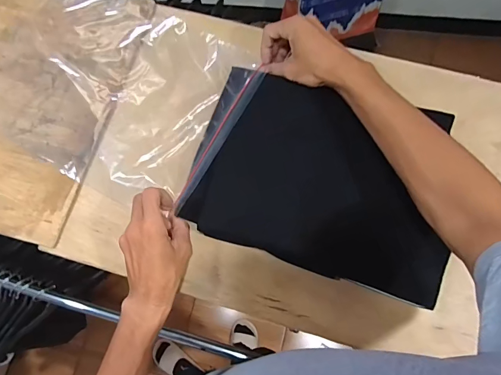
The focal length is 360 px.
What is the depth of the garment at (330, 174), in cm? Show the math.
Edge pixels: (192, 164), (450, 253)
Actual size ≈ 36.6 cm
Apparent size = √((450 − 192)² + (253 − 164)²) = 273 px
Depth = focal length × actual size ÷ apparent size = 360 × 36.6 ÷ 273 = 48.3 cm
